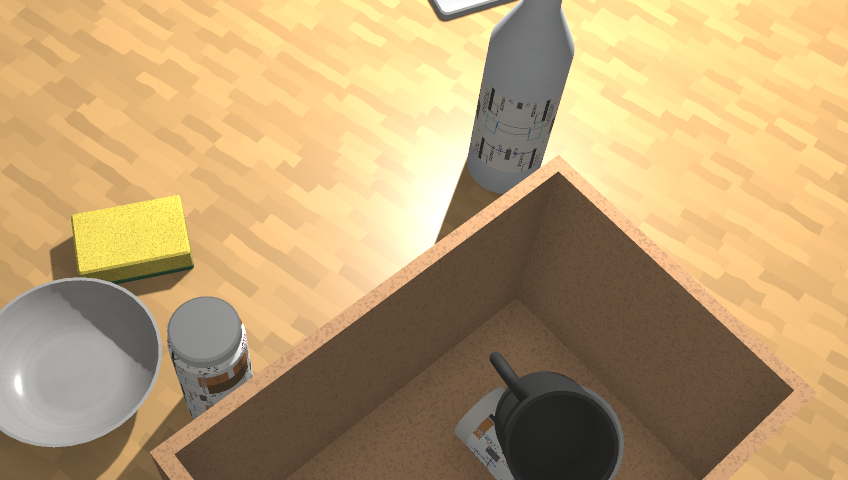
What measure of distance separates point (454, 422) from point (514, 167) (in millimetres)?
259

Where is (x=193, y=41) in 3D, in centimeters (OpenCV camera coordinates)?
(-25.1, -21.6, 113.6)

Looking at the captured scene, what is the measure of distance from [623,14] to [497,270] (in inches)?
17.85

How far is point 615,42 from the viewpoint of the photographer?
3.868 feet

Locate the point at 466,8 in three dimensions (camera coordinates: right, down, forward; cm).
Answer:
(4.8, -26.1, 117.4)

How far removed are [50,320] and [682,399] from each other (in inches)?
22.13

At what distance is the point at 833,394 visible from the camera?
97.8 centimetres

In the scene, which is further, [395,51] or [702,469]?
[395,51]

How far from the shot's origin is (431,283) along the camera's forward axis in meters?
0.795

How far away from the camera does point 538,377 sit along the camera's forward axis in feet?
2.681

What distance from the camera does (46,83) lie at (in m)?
1.093

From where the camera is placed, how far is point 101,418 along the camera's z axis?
90.5 cm

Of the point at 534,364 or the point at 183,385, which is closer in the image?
the point at 183,385

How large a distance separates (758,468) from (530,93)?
1.291 feet

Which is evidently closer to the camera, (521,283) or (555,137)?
(521,283)

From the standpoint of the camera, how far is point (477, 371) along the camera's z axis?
0.960m

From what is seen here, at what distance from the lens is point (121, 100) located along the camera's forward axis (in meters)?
1.089
